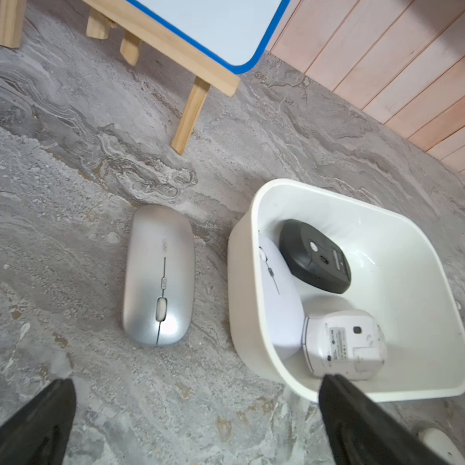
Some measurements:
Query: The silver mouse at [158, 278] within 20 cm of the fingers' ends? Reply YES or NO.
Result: YES
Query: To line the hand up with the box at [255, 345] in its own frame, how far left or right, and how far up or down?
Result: 0.040 m to the right, 0.057 m down
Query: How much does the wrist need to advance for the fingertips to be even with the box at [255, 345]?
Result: 0.068 m
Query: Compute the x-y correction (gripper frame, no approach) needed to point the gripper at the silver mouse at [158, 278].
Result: 0.030 m to the left, 0.027 m down
